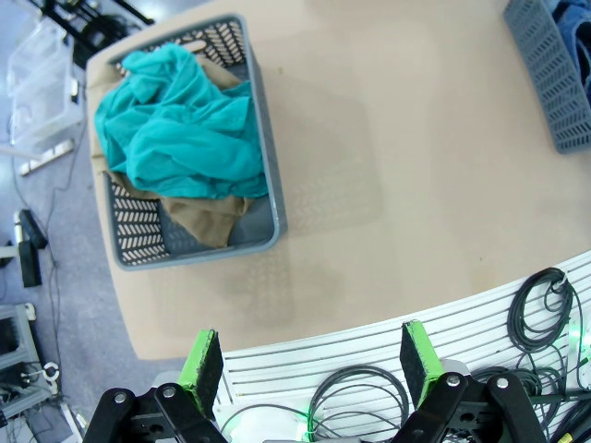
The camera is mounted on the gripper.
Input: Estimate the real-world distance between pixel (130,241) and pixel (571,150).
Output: 674 mm
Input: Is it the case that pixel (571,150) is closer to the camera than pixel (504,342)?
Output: yes
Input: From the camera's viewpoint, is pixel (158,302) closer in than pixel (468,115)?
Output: no
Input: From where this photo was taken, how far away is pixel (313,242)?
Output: 487 mm
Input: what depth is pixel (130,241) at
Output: 429 mm
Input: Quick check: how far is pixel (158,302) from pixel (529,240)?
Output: 614 mm
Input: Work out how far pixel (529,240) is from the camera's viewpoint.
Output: 442 mm
